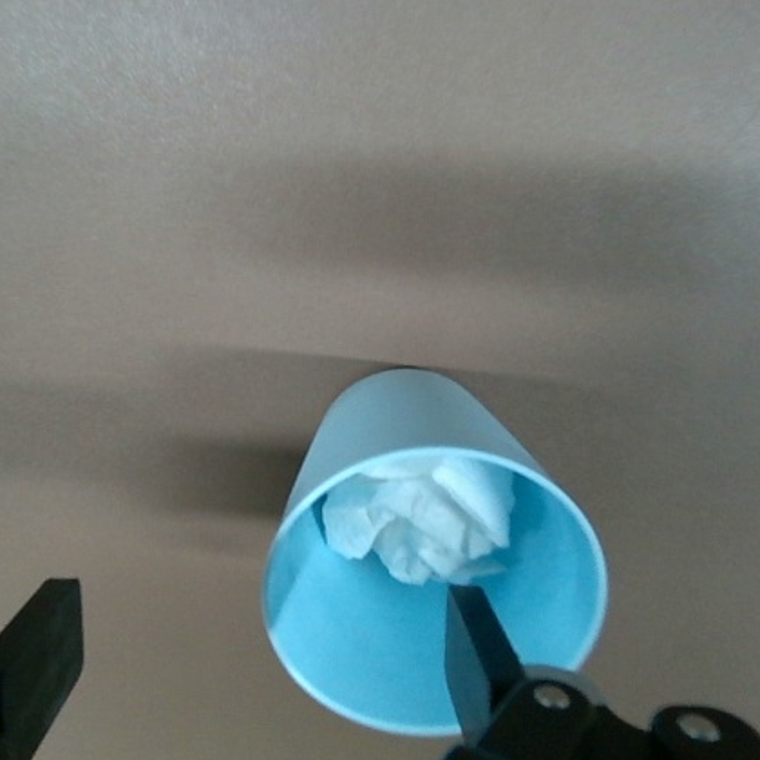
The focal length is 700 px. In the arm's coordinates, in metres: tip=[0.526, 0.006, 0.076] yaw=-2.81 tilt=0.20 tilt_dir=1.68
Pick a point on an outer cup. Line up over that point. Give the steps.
Outer cup: pixel (357, 636)
Spot straight below the gripper: (265, 620)
Offset right in the picture ≈ 0.022 m
Offset up in the picture ≈ -0.018 m
Picture right, in the arm's axes = (cos(yaw), sin(yaw)) = (cos(-2.81), sin(-2.81)) = (-0.946, -0.326)
Picture up, in the arm's axes = (-sin(yaw), cos(yaw)) = (0.326, -0.946)
Move = offset right × picture right + offset up × picture up = 0.022 × (-0.946, -0.326) + (-0.018) × (0.326, -0.946) = (-0.027, 0.010) m
Target = tip + move = (0.526, 0.006) + (-0.027, 0.010) = (0.499, 0.016) m
Length of the move = √((-0.027)² + 0.010²) = 0.029 m
Lined up to begin with (within 0.02 m)? 0.029 ≥ 0.02, so no
